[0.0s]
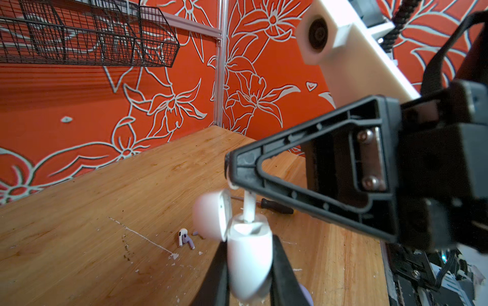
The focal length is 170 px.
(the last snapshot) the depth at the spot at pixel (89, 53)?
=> 42.2 cm
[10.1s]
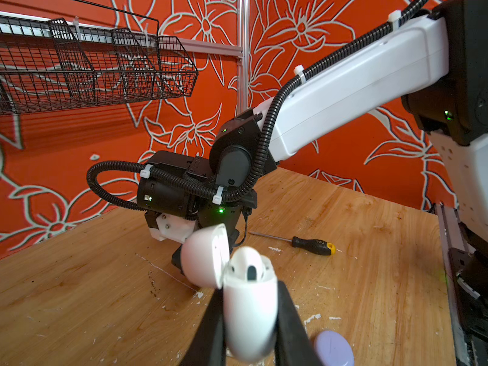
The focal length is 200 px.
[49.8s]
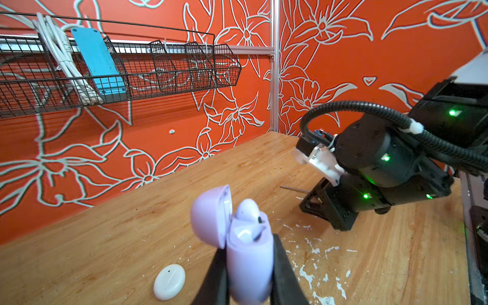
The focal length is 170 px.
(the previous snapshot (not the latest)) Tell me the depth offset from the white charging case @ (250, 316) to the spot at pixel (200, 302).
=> 28.2 cm
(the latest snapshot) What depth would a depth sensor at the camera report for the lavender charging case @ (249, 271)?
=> 6.6 cm
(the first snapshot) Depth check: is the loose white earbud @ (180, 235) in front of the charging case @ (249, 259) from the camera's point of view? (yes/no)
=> No
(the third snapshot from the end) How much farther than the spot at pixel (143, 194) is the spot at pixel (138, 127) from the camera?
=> 16.5 cm
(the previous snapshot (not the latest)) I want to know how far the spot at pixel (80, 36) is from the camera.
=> 41.5 cm
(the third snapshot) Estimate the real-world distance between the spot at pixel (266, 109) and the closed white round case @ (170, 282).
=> 83.4 cm
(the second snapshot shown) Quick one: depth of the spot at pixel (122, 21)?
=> 48.3 cm
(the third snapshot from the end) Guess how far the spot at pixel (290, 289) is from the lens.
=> 6.2 cm
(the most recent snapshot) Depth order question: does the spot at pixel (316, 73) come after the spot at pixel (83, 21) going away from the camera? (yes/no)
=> Yes
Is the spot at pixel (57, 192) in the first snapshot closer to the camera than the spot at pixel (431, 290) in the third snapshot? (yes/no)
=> No
